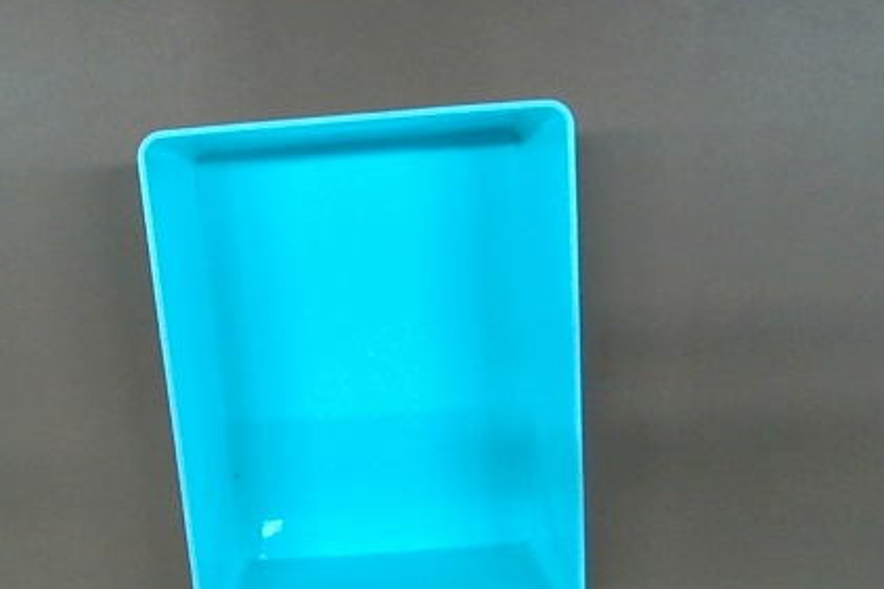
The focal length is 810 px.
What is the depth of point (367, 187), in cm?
53.9
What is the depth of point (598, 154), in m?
0.538
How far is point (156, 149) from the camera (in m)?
0.454
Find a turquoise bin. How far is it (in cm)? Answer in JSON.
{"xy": [367, 281], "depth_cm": 55.1}
